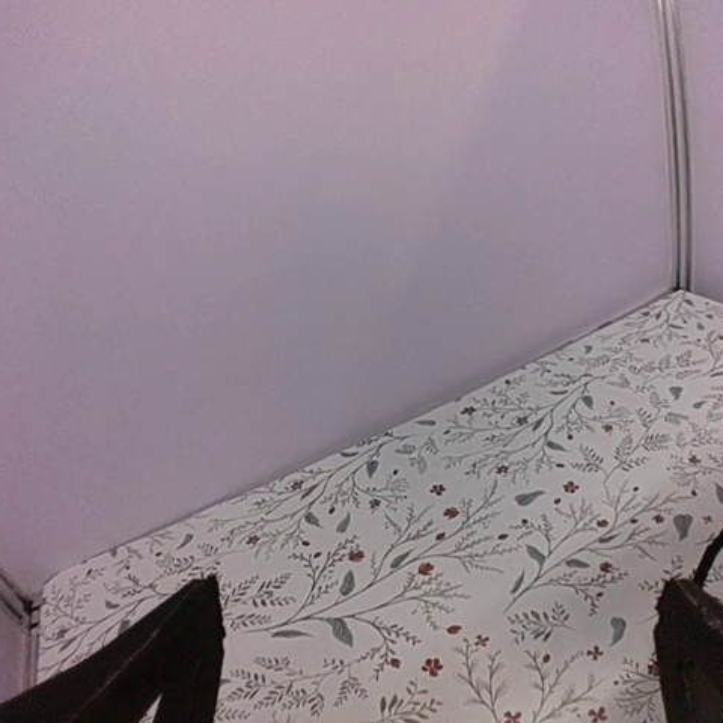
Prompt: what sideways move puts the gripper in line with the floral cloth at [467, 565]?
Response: Right: 26 millimeters

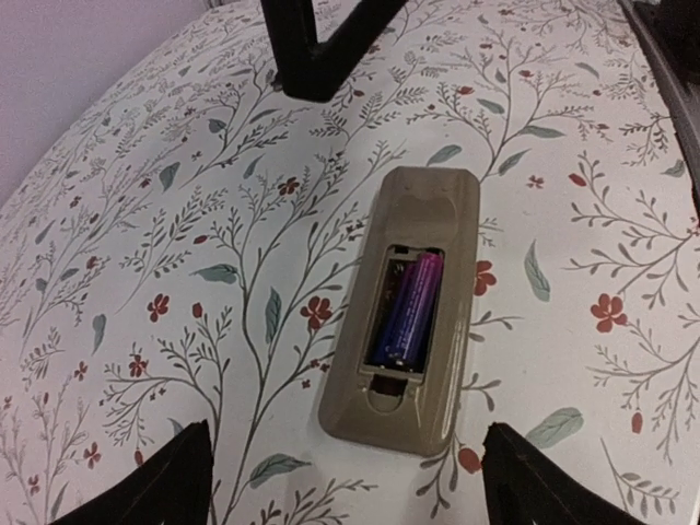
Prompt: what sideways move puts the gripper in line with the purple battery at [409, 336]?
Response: Right: 21 millimeters

